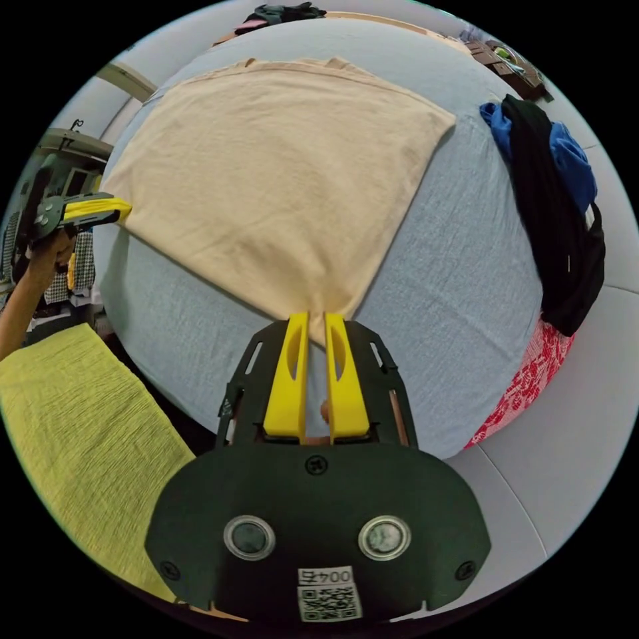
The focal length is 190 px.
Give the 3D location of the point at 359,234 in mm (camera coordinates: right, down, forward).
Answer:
(42, -97, 185)

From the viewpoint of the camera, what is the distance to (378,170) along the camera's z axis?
164 millimetres

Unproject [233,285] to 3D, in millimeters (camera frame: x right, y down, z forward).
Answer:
(-108, -49, 212)

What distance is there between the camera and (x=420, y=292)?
207 mm

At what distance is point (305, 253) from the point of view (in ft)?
0.64

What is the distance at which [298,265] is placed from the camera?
19.8 centimetres

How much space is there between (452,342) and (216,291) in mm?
327

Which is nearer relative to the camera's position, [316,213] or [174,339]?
[316,213]

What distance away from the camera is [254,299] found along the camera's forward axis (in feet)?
0.71

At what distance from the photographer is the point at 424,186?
178 mm

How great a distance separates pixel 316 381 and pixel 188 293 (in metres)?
0.23

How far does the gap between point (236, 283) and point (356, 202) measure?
168 mm

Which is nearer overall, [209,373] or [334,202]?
[334,202]

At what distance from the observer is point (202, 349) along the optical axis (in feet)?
0.81

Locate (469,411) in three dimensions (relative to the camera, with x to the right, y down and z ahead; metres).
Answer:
(0.254, 0.148, 0.235)

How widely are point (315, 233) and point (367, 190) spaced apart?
79 millimetres

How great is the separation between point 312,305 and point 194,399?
0.895 feet

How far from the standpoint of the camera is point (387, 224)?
181 mm

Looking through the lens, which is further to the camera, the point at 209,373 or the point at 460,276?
the point at 209,373

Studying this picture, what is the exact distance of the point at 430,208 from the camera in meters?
0.18

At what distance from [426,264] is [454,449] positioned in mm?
349
